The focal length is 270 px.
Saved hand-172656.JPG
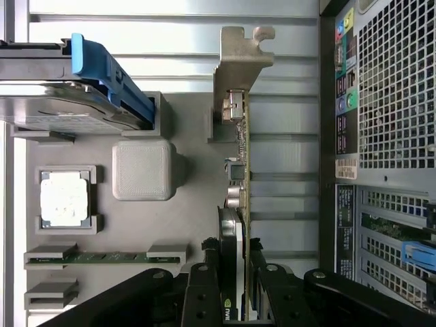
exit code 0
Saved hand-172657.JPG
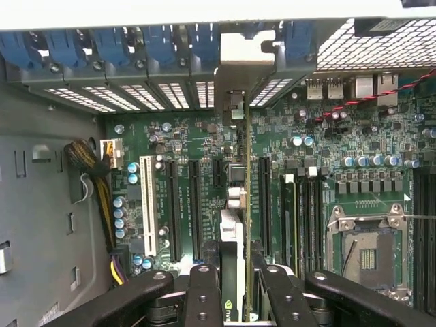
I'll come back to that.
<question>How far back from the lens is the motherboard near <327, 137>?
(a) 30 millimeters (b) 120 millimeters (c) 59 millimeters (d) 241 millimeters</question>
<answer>(d) 241 millimeters</answer>
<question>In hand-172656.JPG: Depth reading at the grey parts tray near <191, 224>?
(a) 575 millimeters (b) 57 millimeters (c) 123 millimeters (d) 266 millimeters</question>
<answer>(d) 266 millimeters</answer>
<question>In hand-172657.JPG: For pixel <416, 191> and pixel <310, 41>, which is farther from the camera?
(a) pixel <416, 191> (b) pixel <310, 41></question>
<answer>(a) pixel <416, 191></answer>
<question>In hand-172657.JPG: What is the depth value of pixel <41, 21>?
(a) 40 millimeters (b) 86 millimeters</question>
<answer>(b) 86 millimeters</answer>
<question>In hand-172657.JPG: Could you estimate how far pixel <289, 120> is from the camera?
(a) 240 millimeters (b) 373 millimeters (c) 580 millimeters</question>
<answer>(a) 240 millimeters</answer>
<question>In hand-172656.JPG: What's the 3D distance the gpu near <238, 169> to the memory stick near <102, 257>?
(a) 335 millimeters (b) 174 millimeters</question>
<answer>(b) 174 millimeters</answer>
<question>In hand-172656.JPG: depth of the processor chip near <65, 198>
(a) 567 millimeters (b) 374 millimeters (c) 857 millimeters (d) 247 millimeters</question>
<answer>(d) 247 millimeters</answer>
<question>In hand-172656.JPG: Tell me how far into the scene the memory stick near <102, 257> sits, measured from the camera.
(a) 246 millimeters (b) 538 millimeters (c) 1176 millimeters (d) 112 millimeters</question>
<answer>(a) 246 millimeters</answer>
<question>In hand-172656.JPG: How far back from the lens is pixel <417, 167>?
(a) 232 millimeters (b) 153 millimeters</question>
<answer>(b) 153 millimeters</answer>
